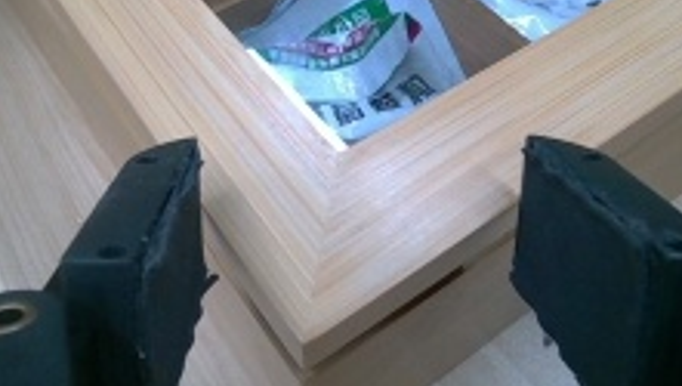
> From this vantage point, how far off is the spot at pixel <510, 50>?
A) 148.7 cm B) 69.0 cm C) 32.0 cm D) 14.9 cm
D
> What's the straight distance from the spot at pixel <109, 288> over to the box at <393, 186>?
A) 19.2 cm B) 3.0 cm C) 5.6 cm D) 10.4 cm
C
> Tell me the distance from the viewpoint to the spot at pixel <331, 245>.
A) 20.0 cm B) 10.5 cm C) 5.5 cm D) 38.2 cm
B
